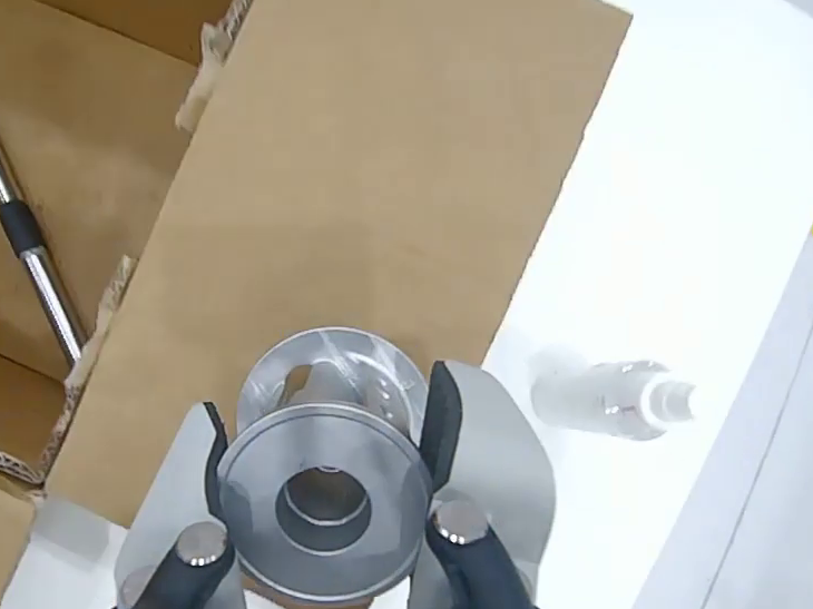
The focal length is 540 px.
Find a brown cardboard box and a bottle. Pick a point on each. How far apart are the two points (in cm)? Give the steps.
Brown cardboard box: at (374, 160), depth: about 18.1 cm
Bottle: at (636, 401), depth: about 23.3 cm
Difference across the image: about 14.4 cm
Depth difference = 23.3 - 18.1 = 5.2 cm
Straight-line distance = sqrt(difference across the image^2 + depth difference^2) = sqrt(14.4^2 + 5.2^2) = 15.3 cm
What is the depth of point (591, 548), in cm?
35.1
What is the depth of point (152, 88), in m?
0.34
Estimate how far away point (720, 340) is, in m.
0.35
